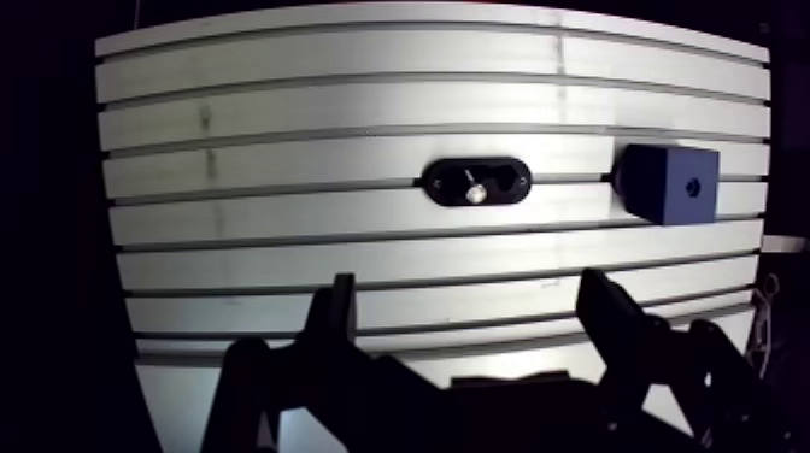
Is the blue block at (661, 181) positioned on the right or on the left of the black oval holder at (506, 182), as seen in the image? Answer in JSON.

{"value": "right"}

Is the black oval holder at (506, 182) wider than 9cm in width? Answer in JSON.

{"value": false}

